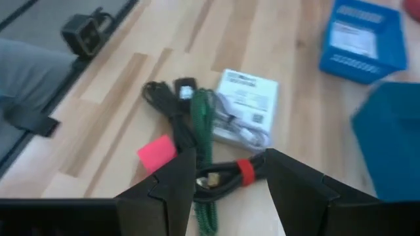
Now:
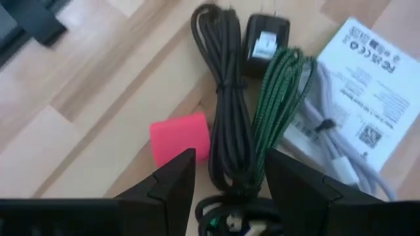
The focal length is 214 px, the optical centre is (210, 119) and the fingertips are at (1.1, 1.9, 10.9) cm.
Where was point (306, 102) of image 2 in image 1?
[216, 111]
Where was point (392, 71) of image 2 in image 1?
[254, 86]
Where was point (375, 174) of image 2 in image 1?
[259, 129]
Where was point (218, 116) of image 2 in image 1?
[175, 132]
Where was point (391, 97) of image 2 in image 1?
[259, 97]
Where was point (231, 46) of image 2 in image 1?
[168, 97]
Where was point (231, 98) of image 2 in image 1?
[177, 121]
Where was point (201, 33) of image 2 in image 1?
[150, 96]
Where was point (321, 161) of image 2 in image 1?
[237, 138]
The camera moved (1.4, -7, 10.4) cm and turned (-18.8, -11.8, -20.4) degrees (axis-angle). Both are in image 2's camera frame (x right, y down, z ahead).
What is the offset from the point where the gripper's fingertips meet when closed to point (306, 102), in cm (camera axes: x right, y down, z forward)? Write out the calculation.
In image 1: (216, 111)
Lens distortion: small
With the camera's turn undone = (216, 111) rotated by (18.8, 11.8, 20.4) degrees = (278, 48)
Disparity in y = 48 - 102 = -54 px
Pixels from centre = 48 - 119 = -71 px
Depth = (focal length · move down - pixels from centre · move ahead) / disparity = (214 · (-7) - (-71) · 10.4) / (-54) = (-1498 - (-738.4)) / (-54) = -759.6 / (-54) = 14.1 cm
Right of the camera = (x - centre x) · depth / focal length = (306 - 210) · 14.1 / 214 = 6.3 cm
Down from the camera = (y - centre y) · depth / focal length = (102 - 119) · 14.1 / 214 = -1.1 cm
From the fingertips = (right, down, depth) - fingertips = (6.3, -1.1, 14.1) - (1.1, 1.9, 10.9) = (5.2, -3.0, 3.2) cm
Between the fingers? no
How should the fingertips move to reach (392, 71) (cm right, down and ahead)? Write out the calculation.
In image 1: (254, 86)
Lens distortion: small
With the camera's turn undone = (254, 86) rotated by (18.8, 11.8, 20.4) degrees = (334, 34)
Disparity in x = 334 - 392 = -58 px
Pixels from centre = 334 - 210 = 124 px
Depth = (focal length · move right - pixels from centre · move ahead) / disparity = (214 · 1.4 - 124 · 10.4) / (-58) = (299.6 - 1289.6) / (-58) = -990 / (-58) = 17.1 cm
Right of the camera = (x - centre x) · depth / focal length = (392 - 210) · 17.1 / 214 = 14.5 cm
Down from the camera = (y - centre y) · depth / focal length = (71 - 119) · 17.1 / 214 = -3.8 cm
From the fingertips = (right, down, depth) - fingertips = (14.5, -3.8, 17.1) - (1.1, 1.9, 10.9) = (13.4, -5.7, 6.2) cm
Between the fingers? no
